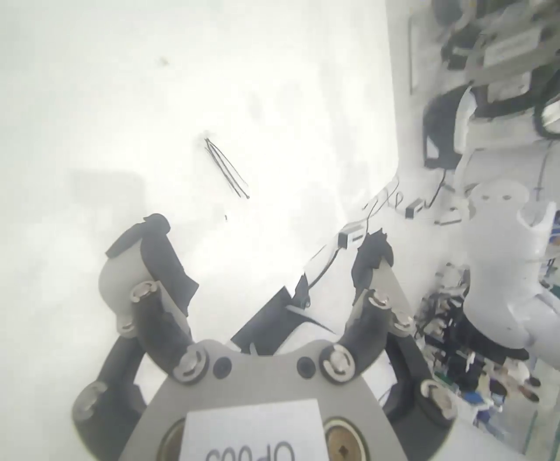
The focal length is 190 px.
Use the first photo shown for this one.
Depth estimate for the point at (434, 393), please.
The point at (434, 393) sits about 6.5 centimetres away.
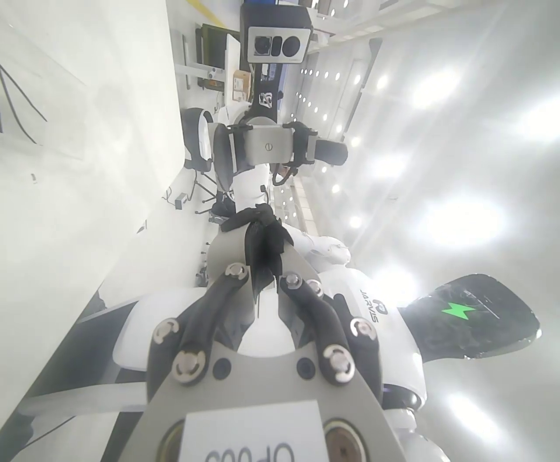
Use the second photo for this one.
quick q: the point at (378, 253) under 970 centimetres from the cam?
Yes.
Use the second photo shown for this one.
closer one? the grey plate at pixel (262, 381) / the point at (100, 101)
The grey plate at pixel (262, 381) is closest.
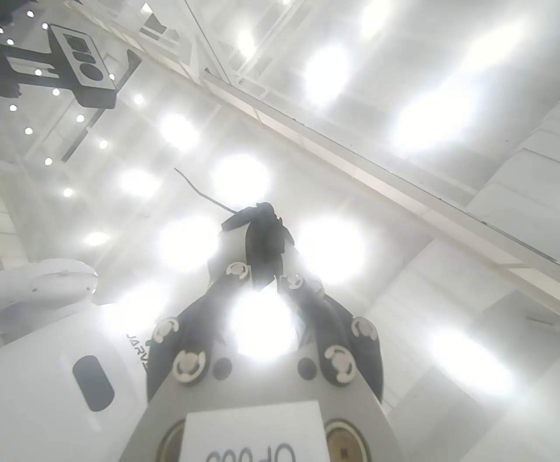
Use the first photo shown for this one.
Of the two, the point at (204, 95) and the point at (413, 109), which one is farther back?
The point at (413, 109), it's more distant.
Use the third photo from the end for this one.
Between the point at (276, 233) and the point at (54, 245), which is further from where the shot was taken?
The point at (276, 233) is farther.
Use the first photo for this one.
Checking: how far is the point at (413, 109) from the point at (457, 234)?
Around 252.7 centimetres.
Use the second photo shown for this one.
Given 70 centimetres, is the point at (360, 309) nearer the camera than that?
Yes.
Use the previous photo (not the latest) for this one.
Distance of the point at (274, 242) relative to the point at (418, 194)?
They're about 524.5 centimetres apart.
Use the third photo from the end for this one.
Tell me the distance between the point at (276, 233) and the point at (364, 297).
Best guess: 30.6 centimetres.
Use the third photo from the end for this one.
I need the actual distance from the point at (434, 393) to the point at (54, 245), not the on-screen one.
Approximately 33.5 centimetres.
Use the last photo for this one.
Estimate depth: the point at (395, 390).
I'd say 371.8 centimetres.
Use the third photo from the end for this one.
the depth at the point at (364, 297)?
I'd estimate 8.3 centimetres.
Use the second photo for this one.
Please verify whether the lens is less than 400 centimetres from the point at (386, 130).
No.
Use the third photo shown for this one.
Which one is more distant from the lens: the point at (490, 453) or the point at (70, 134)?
The point at (70, 134), it's more distant.
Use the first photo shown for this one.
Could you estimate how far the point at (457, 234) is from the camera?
Approximately 313.6 centimetres.
